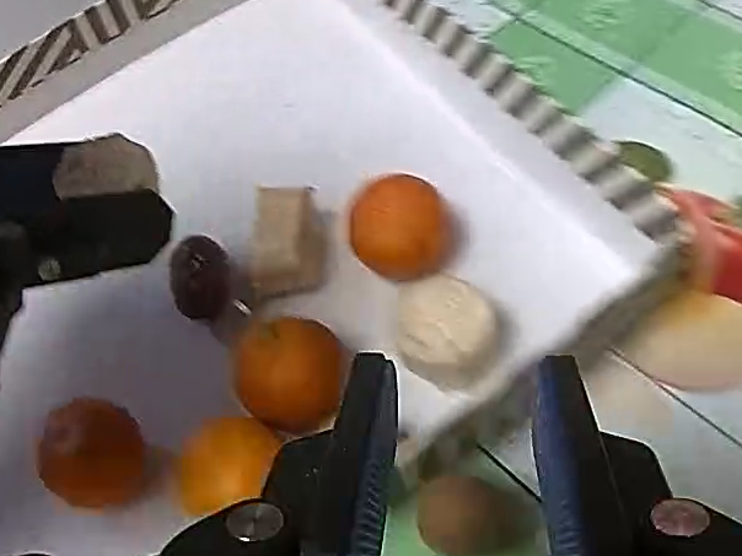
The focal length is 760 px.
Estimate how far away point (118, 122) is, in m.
0.287
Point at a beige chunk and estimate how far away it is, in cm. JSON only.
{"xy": [290, 243], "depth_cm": 21.6}
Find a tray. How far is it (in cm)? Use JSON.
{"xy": [277, 54], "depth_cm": 30.1}
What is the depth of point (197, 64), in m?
0.303
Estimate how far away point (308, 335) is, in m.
0.192
